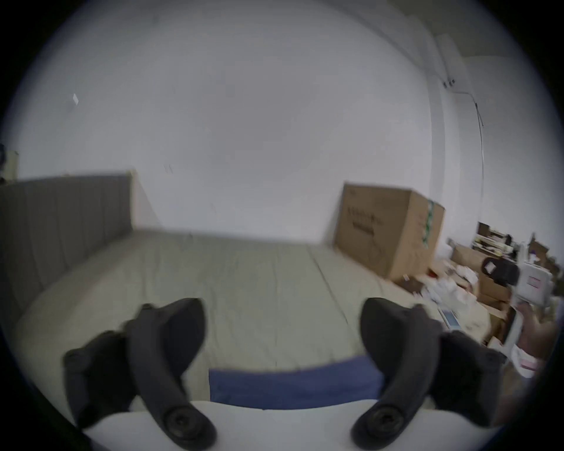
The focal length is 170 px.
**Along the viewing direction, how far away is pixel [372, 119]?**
Roughly 113.9 centimetres

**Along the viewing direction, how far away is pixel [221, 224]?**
Roughly 105.4 centimetres

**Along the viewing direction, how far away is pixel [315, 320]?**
Roughly 45.0 centimetres

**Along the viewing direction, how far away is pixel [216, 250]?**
Roughly 82.7 centimetres

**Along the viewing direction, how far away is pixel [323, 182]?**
Roughly 117.5 centimetres

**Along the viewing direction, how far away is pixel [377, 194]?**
Roughly 90.0 centimetres

